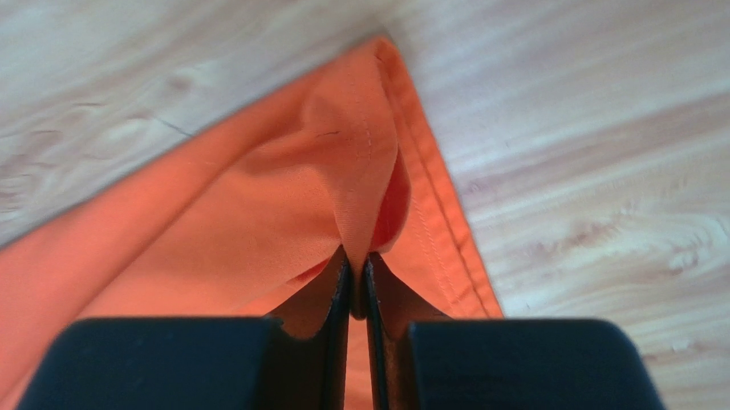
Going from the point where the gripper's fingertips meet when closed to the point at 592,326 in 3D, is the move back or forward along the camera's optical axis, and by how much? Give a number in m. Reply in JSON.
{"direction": "back", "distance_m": 0.117}

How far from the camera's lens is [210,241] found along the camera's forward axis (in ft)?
0.736

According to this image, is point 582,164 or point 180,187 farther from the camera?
point 180,187

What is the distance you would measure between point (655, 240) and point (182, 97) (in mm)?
267

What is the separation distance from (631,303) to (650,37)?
158mm

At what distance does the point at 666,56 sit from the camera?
160 mm

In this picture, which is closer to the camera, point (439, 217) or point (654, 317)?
point (439, 217)

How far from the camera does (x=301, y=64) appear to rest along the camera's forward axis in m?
0.172

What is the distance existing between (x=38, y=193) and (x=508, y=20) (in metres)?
0.275

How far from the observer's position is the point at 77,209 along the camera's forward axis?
222mm

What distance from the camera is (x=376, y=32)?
0.536 feet

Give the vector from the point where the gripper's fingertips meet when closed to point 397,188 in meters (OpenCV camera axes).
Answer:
(0.020, -0.025, 0.040)

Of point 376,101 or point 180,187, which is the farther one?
point 180,187

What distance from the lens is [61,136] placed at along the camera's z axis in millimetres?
199

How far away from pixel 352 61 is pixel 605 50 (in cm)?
11.2

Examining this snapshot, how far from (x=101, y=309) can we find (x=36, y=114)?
135 mm

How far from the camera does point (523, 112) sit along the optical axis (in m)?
0.176

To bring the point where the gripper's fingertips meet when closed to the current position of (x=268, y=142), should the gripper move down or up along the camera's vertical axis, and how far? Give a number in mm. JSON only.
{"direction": "up", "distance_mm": 49}

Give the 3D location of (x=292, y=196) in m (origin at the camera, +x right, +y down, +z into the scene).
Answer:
(-0.037, -0.004, 0.202)

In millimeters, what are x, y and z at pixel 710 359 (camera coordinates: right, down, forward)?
(236, 105, 246)

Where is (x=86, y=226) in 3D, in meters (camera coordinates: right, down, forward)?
(-0.169, 0.014, 0.225)

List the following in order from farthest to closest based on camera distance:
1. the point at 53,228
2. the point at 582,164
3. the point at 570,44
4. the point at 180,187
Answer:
the point at 53,228, the point at 180,187, the point at 582,164, the point at 570,44

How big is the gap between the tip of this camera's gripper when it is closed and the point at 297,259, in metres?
0.085

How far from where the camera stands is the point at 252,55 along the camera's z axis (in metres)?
0.172

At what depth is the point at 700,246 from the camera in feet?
0.673

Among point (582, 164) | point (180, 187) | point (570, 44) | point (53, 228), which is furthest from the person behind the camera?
point (53, 228)

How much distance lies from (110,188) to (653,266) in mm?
321
